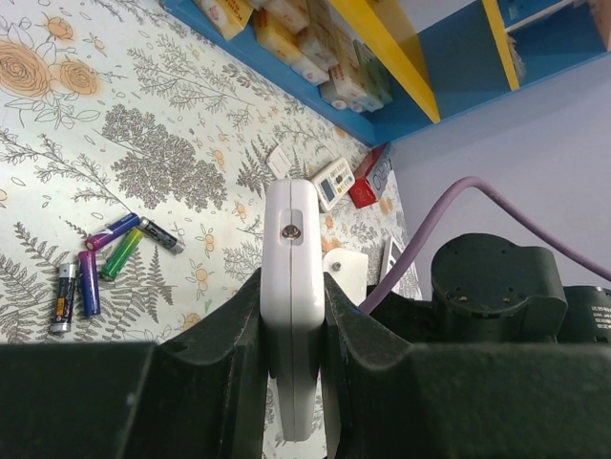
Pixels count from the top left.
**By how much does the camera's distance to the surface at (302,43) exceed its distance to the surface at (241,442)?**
45.0 centimeters

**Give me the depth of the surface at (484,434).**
3.0 centimeters

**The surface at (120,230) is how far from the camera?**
27.1 centimeters

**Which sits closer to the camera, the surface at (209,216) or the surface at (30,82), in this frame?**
The surface at (30,82)

